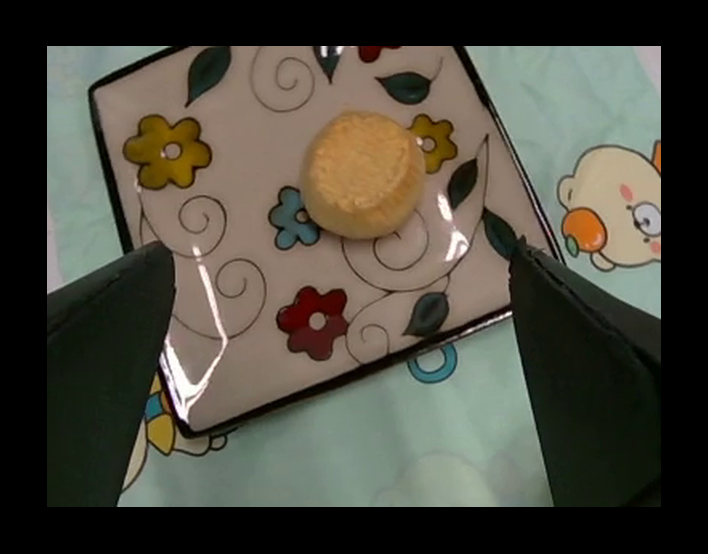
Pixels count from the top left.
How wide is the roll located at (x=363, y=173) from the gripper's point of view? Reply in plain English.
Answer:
I'd put it at 61 millimeters.
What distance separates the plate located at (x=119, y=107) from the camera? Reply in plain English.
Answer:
I'd say 364 millimeters.
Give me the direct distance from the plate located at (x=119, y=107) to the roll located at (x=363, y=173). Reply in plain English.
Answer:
I'd say 158 millimeters.
